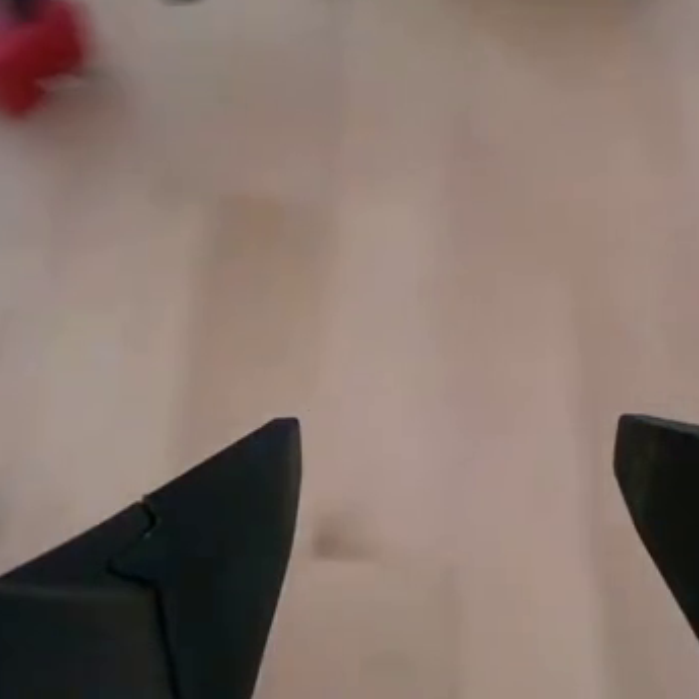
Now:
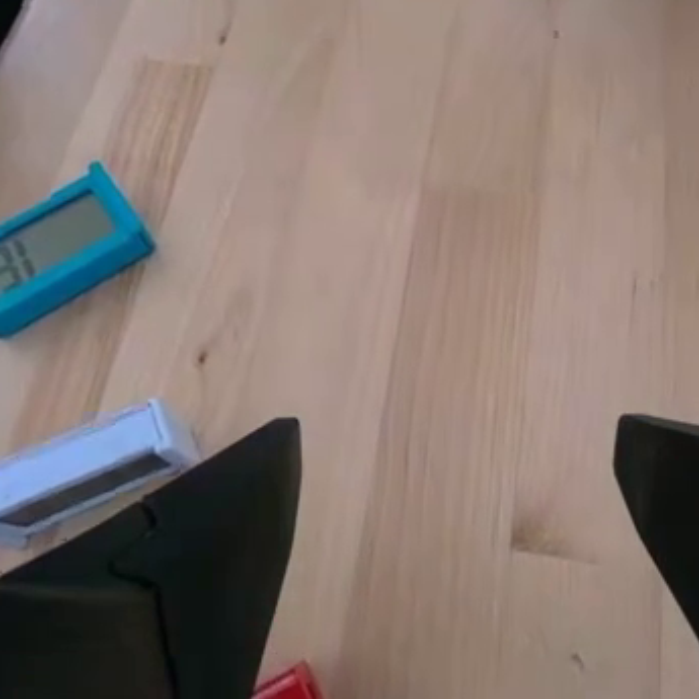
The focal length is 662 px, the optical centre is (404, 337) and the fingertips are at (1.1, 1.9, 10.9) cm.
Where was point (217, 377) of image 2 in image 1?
out of view
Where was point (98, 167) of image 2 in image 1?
out of view
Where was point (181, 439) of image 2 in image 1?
out of view
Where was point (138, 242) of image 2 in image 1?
out of view
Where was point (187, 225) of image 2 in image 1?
out of view
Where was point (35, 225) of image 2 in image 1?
out of view
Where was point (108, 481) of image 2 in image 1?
out of view
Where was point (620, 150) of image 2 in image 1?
[404, 158]
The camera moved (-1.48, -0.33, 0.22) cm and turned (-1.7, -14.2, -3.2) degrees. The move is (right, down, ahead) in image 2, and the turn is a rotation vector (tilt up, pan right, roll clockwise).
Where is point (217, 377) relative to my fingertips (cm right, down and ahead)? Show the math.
Same point in image 1: out of view, so can't triangulate
Depth ≈ 22.5 cm
Right of the camera = (x - centre x) × depth / focal length = (217 - 404) × 22.5 / 662 = -6.4 cm
Down from the camera = (y - centre y) × depth / focal length = (377 - 337) × 22.5 / 662 = 1.4 cm
Offset = (right, down, depth) - fingertips = (-6.4, 1.4, 22.5) - (1.1, 1.9, 10.9) = (-7.5, -0.5, 11.6) cm
Would closing now pinch that exact spot? no
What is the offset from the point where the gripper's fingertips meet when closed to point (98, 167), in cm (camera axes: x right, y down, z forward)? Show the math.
Same point in image 1: out of view, so can't triangulate
Depth ≈ 23.6 cm
Right of the camera = (x - centre x) × depth / focal length = (98 - 404) × 23.6 / 662 = -10.9 cm
Down from the camera = (y - centre y) × depth / focal length = (167 - 337) × 23.6 / 662 = -6.1 cm
Offset = (right, down, depth) - fingertips = (-10.9, -6.1, 23.6) - (1.1, 1.9, 10.9) = (-12.0, -8.0, 12.7) cm
Would closing now pinch that exact spot? no
